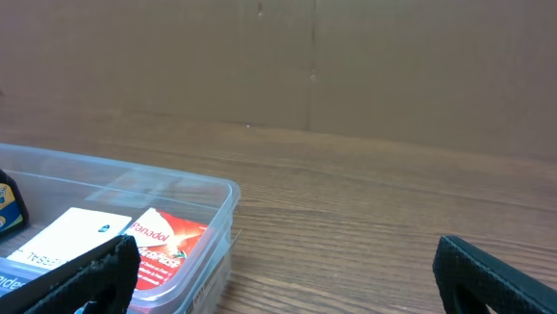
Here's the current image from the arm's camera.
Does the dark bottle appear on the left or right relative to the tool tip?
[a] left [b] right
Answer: a
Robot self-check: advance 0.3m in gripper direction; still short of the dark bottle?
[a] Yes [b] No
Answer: b
